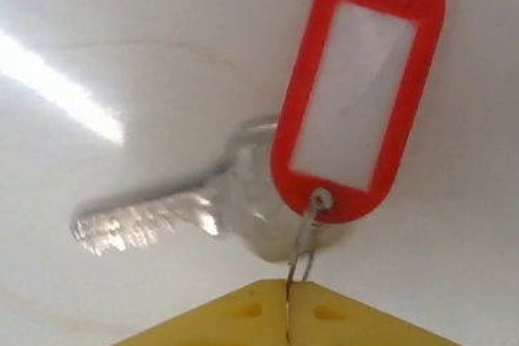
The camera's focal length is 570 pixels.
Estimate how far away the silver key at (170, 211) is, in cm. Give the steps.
True span ≈ 4.1 cm
Edges: (73, 234), (274, 188)
Span in the image = √((274 − 73)² + (234 − 188)²) = 206 px
Depth = focal length × true span / span in the image = 570 × 4.1 / 206 = 11.3 cm
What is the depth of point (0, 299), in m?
0.118
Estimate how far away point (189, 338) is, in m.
0.072
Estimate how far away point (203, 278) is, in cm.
11.9
